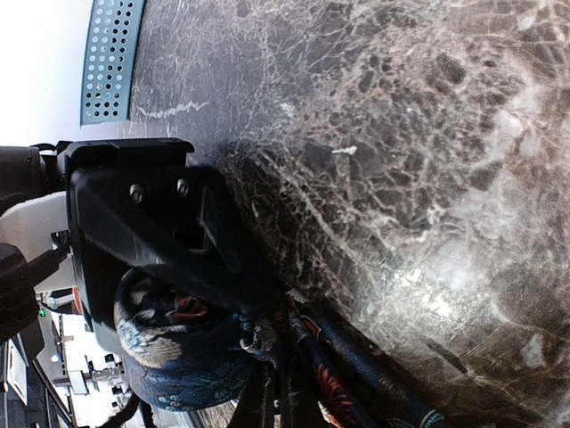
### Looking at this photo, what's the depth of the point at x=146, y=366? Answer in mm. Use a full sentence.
The distance between the lens and the point at x=146, y=366 is 86 millimetres.

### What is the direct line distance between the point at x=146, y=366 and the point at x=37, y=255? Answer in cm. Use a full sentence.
The point at x=37, y=255 lies at a distance from the point at x=146, y=366 of about 8.7 centimetres.

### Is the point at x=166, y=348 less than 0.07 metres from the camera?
No

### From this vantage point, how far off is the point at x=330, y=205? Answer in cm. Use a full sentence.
From the lens, the point at x=330, y=205 is about 8.2 centimetres away.

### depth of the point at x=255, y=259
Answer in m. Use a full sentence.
The point at x=255, y=259 sits 0.107 metres from the camera.

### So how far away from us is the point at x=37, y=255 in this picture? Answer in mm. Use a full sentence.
The point at x=37, y=255 sits 118 millimetres from the camera.

